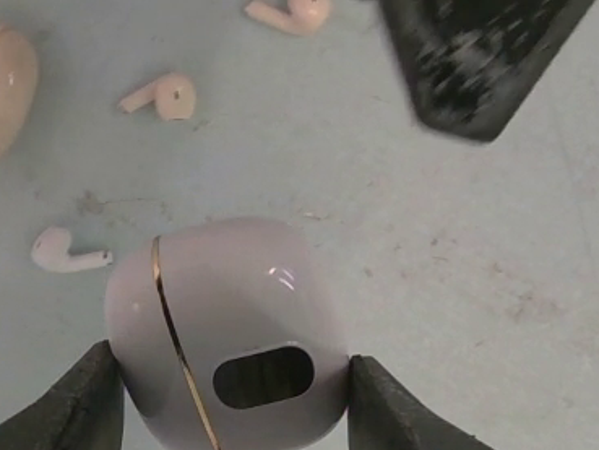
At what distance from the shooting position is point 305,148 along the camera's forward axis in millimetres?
261

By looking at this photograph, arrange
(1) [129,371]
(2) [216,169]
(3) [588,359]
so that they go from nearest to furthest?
(1) [129,371] < (3) [588,359] < (2) [216,169]

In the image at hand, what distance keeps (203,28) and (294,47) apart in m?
0.036

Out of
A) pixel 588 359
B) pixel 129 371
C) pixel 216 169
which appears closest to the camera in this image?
pixel 129 371

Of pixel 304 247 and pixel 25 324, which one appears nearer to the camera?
pixel 304 247

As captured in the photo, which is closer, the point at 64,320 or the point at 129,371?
the point at 129,371

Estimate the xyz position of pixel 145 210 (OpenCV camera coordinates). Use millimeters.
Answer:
(-61, -6, 274)

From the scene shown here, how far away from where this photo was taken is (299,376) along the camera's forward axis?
0.130m

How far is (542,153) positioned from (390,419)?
166mm

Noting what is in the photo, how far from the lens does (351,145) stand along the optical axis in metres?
0.258

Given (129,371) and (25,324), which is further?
(25,324)

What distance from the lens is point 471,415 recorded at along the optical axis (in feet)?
0.819

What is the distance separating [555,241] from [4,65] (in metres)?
0.211

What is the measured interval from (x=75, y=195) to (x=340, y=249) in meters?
0.110

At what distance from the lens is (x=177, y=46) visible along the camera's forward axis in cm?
27.1

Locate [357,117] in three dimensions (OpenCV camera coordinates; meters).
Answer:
(0.020, -0.038, 0.258)

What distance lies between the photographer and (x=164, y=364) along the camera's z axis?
12.5 centimetres

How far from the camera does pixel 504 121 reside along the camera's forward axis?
0.096m

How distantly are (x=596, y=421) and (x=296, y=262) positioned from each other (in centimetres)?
16.7

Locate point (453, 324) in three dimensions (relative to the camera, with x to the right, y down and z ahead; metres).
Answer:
(0.055, 0.036, 0.251)

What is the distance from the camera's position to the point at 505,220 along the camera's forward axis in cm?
24.8

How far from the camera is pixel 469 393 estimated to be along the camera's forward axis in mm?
250

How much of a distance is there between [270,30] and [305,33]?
14 millimetres
